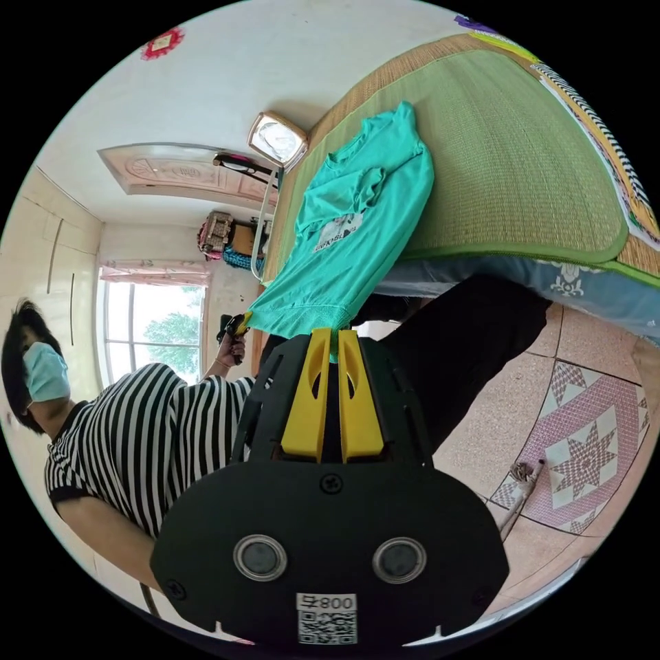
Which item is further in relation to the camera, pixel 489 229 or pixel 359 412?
pixel 489 229

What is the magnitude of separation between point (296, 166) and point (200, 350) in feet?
10.237

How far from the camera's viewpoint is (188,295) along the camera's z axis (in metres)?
2.572

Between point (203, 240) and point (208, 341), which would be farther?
point (208, 341)

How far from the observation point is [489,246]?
7.18 inches

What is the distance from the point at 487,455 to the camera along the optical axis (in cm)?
55.7

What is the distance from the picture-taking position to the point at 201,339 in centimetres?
282.3

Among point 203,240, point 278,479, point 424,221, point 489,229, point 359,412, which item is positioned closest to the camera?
point 278,479

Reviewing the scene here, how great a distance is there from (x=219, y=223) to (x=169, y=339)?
6.971 feet

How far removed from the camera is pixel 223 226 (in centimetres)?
190.6

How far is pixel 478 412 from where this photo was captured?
0.639 meters

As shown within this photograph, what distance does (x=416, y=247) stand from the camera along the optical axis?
0.282 meters

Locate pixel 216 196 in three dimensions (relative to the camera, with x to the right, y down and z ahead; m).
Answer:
(-1.295, -1.551, 1.591)

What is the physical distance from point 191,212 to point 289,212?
2.102 m

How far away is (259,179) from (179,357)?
10.152 ft

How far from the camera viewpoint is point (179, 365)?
2.781 m

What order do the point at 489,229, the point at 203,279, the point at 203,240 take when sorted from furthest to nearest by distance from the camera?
1. the point at 203,279
2. the point at 203,240
3. the point at 489,229

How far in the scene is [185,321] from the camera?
8.761ft

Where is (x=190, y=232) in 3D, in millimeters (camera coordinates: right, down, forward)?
(-2197, -1604, 2248)

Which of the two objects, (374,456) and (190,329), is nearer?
(374,456)

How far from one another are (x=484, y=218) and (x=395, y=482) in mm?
308

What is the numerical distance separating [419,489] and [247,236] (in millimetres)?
2806

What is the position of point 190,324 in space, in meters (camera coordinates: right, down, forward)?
(-2.386, -0.195, 2.730)
